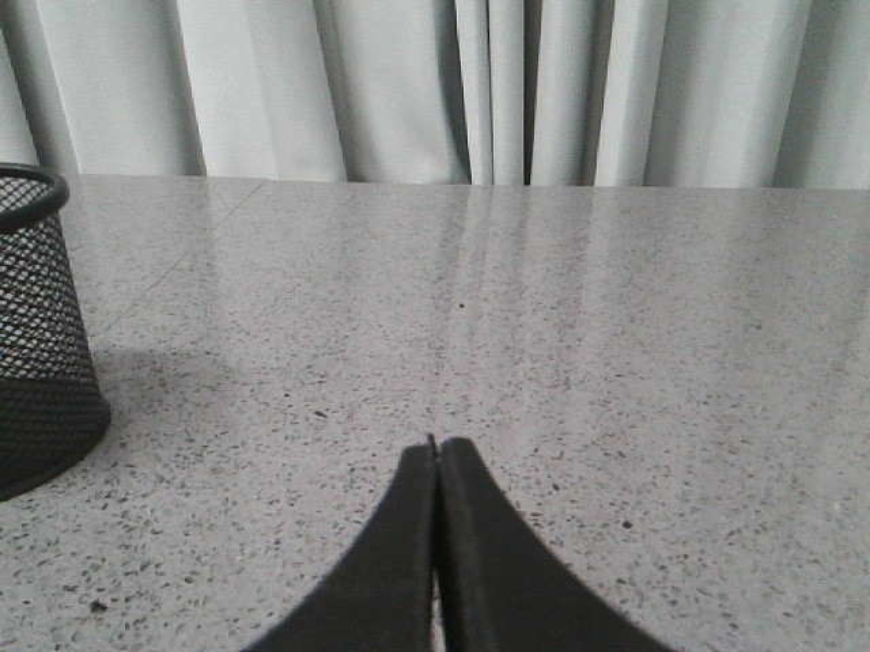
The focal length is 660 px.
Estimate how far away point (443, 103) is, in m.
0.622
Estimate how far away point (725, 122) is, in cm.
57.9
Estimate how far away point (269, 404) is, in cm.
28.2
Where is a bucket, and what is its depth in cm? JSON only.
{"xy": [37, 325], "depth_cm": 22.6}
